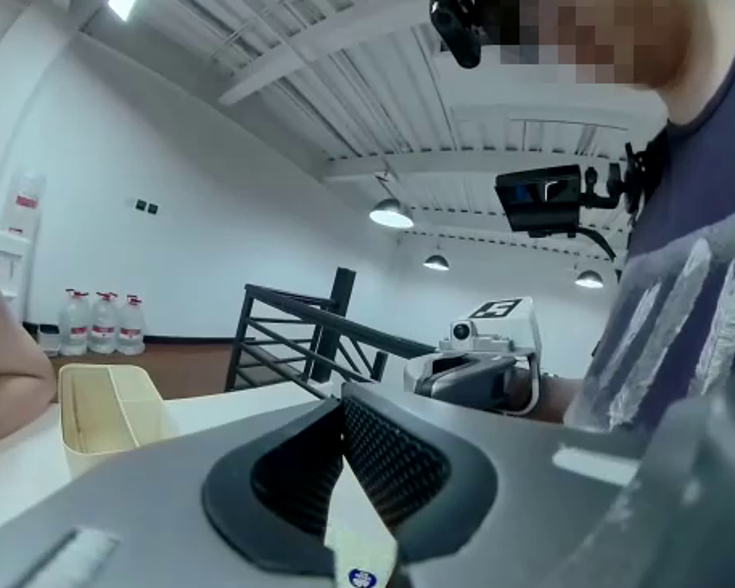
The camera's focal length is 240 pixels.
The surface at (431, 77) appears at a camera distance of 5 feet.
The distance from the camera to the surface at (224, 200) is 7 feet.
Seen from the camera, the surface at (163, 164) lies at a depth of 5 feet.
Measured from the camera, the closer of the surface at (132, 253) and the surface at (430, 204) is the surface at (132, 253).
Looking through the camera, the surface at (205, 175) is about 6 feet away.
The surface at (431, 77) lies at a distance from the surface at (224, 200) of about 7 feet.
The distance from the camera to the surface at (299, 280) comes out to 10 feet.
